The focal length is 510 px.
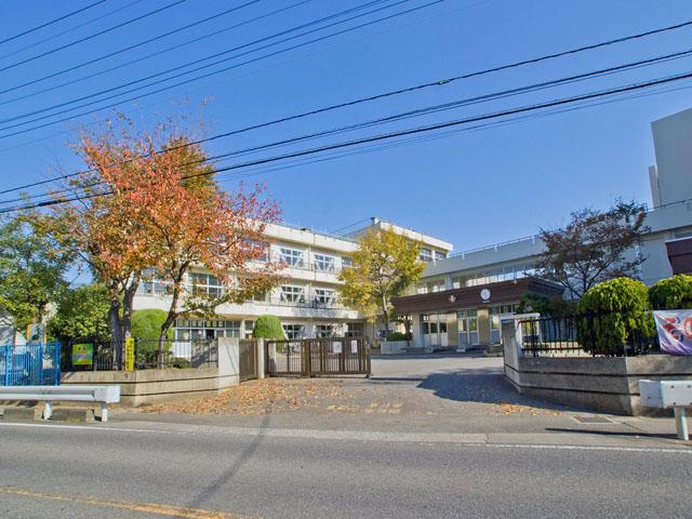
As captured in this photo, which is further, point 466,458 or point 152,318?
point 152,318

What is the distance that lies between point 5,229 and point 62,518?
845 inches

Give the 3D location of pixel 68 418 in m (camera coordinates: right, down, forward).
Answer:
(-6.80, 3.91, 12.44)

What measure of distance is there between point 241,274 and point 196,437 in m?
10.8

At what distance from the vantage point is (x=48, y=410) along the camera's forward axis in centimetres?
1278

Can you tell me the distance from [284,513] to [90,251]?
14308 millimetres

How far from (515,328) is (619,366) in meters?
3.58

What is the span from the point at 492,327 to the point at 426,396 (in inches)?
976

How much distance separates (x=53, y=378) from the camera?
16.5 meters

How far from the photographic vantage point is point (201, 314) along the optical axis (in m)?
18.1

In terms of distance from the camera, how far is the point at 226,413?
13.2 meters

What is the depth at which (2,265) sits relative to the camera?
2158 centimetres

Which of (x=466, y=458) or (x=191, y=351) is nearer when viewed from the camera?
(x=466, y=458)

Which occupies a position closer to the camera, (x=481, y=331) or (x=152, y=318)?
(x=152, y=318)

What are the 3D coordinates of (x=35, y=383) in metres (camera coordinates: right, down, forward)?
(-10.25, 4.08, 16.72)

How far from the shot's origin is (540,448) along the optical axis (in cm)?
768

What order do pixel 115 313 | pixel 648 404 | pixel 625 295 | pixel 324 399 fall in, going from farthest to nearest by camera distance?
pixel 115 313 > pixel 324 399 > pixel 625 295 > pixel 648 404

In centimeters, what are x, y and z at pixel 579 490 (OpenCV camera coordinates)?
(253, 251, 550)

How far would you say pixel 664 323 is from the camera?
10.8 metres

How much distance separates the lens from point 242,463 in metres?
7.30

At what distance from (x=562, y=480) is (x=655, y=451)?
234cm

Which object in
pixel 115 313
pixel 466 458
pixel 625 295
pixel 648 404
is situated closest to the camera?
pixel 466 458

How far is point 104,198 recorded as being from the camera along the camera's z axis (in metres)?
16.8
